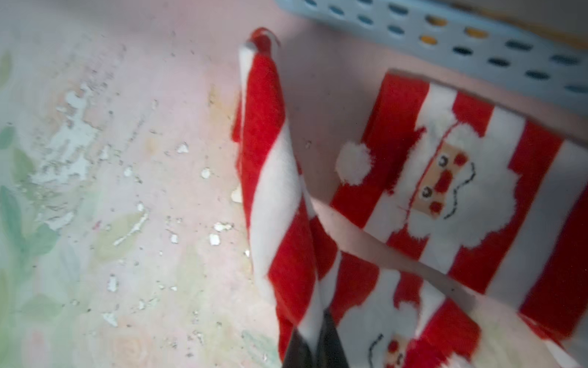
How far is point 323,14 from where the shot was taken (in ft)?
0.412

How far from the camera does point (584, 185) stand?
0.340 ft

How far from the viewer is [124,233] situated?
190 mm

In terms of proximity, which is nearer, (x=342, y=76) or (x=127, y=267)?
(x=342, y=76)

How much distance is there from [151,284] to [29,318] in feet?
0.421

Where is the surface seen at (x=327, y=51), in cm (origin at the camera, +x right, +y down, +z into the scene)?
(2.0, -7.2, 14.3)

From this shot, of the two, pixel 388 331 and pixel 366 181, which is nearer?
pixel 388 331

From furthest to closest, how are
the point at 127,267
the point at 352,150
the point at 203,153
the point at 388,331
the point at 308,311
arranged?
1. the point at 127,267
2. the point at 203,153
3. the point at 352,150
4. the point at 388,331
5. the point at 308,311

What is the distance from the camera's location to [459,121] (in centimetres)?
11.8

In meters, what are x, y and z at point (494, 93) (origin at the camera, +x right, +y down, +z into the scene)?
(0.099, -0.042, 0.117)

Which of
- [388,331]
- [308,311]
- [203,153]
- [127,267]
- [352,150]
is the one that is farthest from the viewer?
[127,267]

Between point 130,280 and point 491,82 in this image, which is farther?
point 130,280

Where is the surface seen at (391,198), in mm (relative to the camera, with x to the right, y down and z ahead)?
(52, 7, 129)

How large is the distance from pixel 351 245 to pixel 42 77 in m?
0.269

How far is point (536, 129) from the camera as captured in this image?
0.109 metres

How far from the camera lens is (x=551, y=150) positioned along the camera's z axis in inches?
4.24

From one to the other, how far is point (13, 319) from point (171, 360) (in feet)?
0.515

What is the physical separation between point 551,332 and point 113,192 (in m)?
0.270

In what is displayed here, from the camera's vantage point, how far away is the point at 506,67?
0.096m

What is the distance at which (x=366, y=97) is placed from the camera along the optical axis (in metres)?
0.137

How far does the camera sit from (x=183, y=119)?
0.173 metres

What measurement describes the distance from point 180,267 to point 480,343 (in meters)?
0.181

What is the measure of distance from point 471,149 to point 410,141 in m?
0.028
